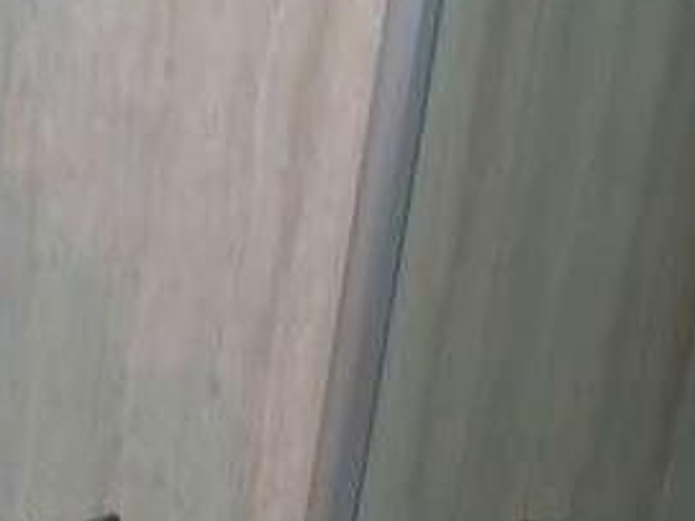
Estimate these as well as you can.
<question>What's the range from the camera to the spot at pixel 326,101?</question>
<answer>77 cm.</answer>
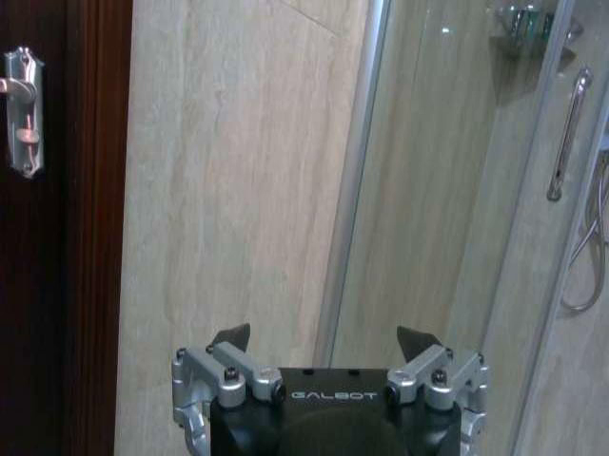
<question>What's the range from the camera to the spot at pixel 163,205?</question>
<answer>55 cm.</answer>
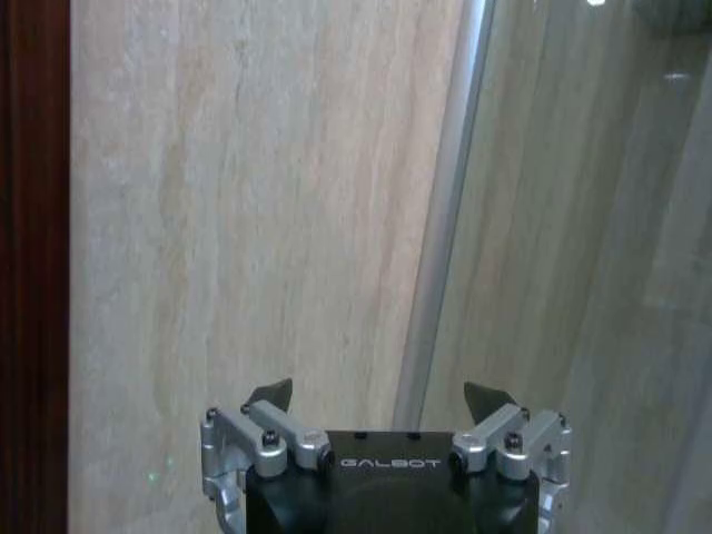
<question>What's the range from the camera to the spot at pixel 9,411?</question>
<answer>34 cm.</answer>
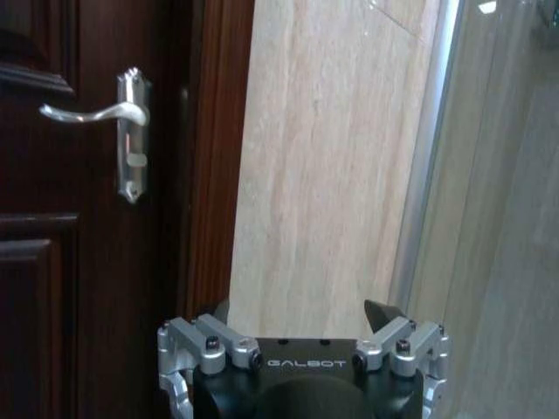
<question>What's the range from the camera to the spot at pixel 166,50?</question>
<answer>44 cm.</answer>
